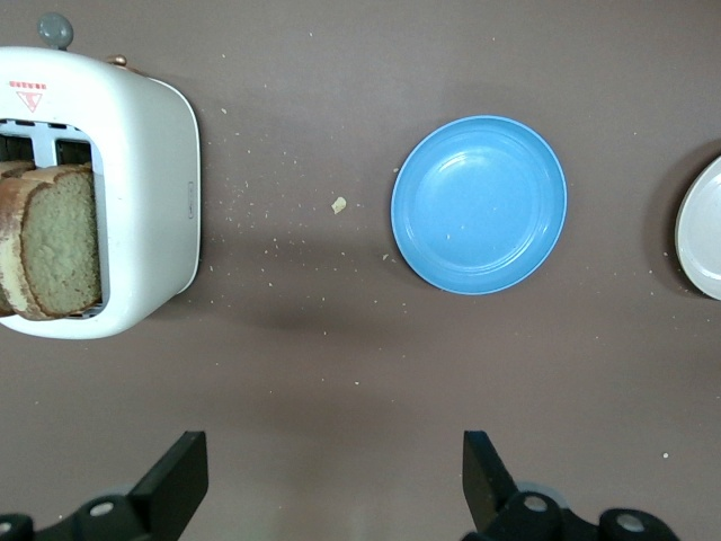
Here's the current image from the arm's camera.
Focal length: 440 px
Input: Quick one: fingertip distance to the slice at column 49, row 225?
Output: 25.9 cm
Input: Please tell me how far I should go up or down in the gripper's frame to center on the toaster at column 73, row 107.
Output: 16.9 cm up
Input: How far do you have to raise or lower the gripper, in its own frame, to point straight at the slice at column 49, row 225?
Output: 8.4 cm up
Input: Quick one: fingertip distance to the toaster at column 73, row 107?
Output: 30.6 cm
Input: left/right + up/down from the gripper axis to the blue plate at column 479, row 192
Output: 14.0 cm right, then 12.7 cm up
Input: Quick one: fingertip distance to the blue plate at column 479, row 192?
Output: 39.2 cm
